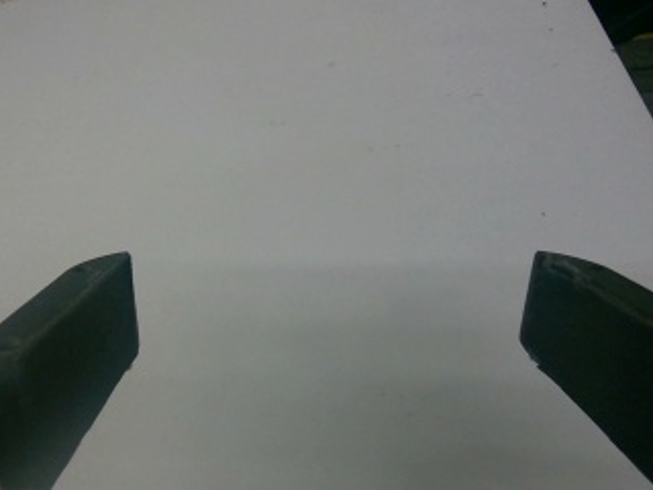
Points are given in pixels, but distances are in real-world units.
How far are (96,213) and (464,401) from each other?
6.83 inches

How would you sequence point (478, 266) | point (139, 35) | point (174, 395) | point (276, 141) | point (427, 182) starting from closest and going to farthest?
point (174, 395), point (478, 266), point (427, 182), point (276, 141), point (139, 35)

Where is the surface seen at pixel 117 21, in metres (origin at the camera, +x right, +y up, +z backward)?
(-0.146, 0.156, -0.296)

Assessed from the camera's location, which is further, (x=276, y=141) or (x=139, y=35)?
(x=139, y=35)

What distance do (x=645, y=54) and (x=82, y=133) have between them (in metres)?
1.511

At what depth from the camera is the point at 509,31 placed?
24.9cm

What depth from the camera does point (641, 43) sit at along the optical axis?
1284 mm

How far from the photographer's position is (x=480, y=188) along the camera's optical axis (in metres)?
0.191

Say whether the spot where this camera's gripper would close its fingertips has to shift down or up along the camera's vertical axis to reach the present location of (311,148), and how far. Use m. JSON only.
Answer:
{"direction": "up", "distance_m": 0.053}

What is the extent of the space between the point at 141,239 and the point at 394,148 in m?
0.121

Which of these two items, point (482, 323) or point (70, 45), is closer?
point (482, 323)

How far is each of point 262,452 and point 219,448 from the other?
1.4cm

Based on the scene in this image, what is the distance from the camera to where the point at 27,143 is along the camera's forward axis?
0.233 m

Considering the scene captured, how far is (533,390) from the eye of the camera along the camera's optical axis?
14.6cm

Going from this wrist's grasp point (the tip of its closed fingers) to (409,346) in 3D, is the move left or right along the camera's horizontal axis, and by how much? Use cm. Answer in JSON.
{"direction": "right", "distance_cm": 2.9}

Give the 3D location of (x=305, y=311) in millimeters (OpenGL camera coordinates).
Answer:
(-8, -25, -165)

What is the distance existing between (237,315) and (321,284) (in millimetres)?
34

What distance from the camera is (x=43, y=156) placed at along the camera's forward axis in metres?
0.226

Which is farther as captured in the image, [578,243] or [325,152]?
[325,152]

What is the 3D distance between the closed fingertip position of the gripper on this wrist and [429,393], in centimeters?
6.4

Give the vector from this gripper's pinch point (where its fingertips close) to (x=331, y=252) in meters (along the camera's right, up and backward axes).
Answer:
(0.003, 0.004, -0.066)

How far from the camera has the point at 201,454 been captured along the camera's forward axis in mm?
140

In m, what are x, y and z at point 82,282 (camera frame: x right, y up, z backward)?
(-0.043, -0.007, -0.075)

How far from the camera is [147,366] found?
15.7cm

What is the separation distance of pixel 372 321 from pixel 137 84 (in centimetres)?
20.0

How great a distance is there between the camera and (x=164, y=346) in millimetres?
161

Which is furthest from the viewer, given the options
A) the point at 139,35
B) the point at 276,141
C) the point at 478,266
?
the point at 139,35
